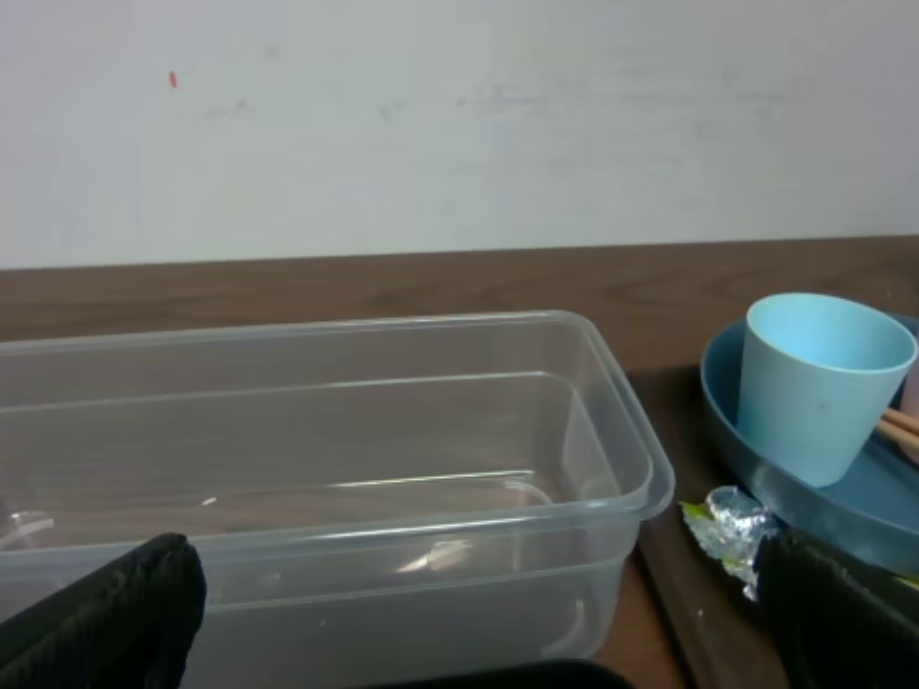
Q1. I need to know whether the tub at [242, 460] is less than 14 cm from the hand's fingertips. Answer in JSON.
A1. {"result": false}

